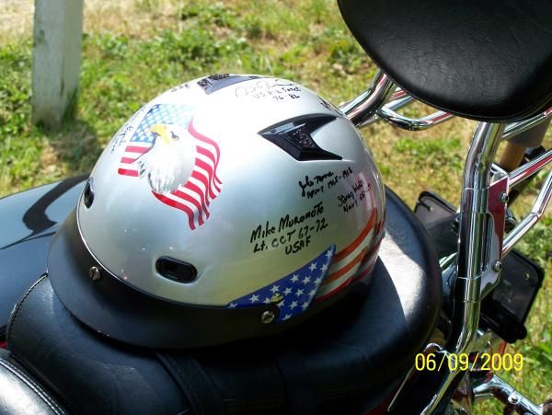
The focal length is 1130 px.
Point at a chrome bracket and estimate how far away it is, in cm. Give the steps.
Position in the image: (495, 230)
Opposite edges: (484, 296), (500, 169)
Apparent size = sqrt((500 - 484)**2 + (296 - 169)**2) = 128 px
Actual size ~ 12.6 cm
Depth = focal length * actual size / apparent size = 1130 * 12.6 / 128 = 111.2 cm
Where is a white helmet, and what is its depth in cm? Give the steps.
Position in the image: (222, 215)
Opposite edges: (53, 287), (368, 152)
Apparent size = sqrt((368 - 53)**2 + (287 - 152)**2) = 343 px
Actual size ~ 30.0 cm
Depth = focal length * actual size / apparent size = 1130 * 30.0 / 343 = 98.8 cm
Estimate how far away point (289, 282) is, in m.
0.993
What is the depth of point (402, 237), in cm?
115.2
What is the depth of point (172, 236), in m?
0.965
